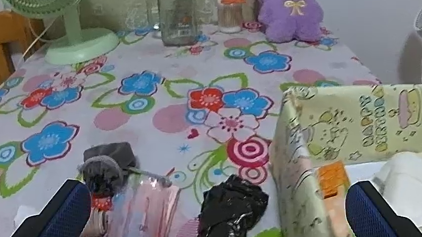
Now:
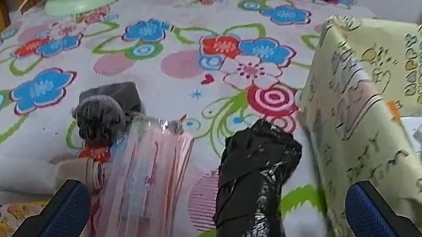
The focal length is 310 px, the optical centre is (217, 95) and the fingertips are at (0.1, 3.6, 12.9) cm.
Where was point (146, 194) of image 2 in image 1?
out of view
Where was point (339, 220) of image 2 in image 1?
out of view
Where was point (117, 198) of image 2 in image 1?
out of view
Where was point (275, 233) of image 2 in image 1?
out of view
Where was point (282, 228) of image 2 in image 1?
out of view
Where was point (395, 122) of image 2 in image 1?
[320, 192]
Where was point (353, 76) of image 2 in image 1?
[295, 151]
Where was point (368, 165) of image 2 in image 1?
[300, 223]
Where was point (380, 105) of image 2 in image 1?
[309, 180]
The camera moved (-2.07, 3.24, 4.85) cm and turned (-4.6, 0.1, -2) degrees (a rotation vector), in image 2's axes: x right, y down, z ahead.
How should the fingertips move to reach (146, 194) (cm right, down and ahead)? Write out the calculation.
Match in image 1: out of view, so can't triangulate
Estimated depth ≈ 17.9 cm
Right of the camera ≈ -4.3 cm
Down from the camera ≈ 6.1 cm
From the fingertips = (right, down, depth) − fingertips = (-4.3, 6.1, 17.9) − (0.1, 3.6, 12.9) = (-4.4, 2.5, 5.0) cm
Would closing now pinch that exact spot? no
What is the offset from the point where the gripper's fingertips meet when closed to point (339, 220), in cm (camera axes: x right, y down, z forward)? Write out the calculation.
Match in image 1: out of view, so can't triangulate
Estimated depth ≈ 15.7 cm
Right of the camera ≈ 7.0 cm
Down from the camera ≈ 7.1 cm
From the fingertips = (right, down, depth) − fingertips = (7.0, 7.1, 15.7) − (0.1, 3.6, 12.9) = (6.9, 3.5, 2.8) cm
Would closing now pinch that exact spot? no
